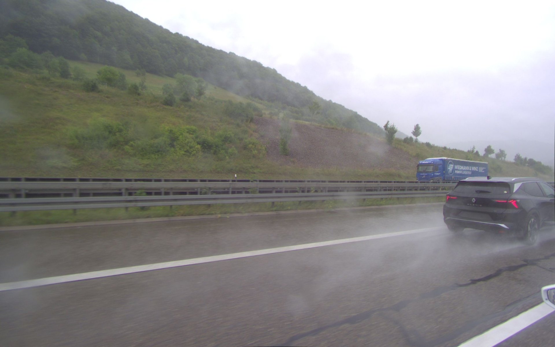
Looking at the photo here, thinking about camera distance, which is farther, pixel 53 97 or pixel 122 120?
pixel 53 97

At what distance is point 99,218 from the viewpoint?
839 cm

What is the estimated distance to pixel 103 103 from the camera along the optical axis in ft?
137

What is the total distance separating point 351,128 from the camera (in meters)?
75.2

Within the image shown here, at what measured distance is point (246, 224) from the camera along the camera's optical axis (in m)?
10.7

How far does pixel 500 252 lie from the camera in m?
5.65

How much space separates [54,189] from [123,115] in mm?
35017

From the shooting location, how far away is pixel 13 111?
3264 cm

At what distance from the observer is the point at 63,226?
7813 mm

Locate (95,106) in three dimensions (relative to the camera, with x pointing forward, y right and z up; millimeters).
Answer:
(39696, -25737, 9199)

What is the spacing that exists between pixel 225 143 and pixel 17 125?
22098 millimetres

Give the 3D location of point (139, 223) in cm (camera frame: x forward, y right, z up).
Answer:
(887, -437, -144)

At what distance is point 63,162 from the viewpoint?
26200 mm

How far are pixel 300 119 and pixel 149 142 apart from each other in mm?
41706

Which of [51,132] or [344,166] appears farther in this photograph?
[344,166]

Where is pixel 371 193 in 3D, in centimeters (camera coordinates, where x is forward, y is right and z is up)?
(1422, 459, -85)

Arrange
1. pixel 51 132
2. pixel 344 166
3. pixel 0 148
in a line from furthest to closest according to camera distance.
pixel 344 166, pixel 51 132, pixel 0 148

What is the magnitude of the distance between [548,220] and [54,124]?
4154cm

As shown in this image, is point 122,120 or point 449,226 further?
point 122,120

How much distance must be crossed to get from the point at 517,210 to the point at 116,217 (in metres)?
10.2

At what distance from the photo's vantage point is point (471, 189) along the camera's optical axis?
586 centimetres

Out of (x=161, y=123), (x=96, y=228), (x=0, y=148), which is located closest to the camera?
(x=96, y=228)

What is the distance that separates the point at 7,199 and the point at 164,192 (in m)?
4.48
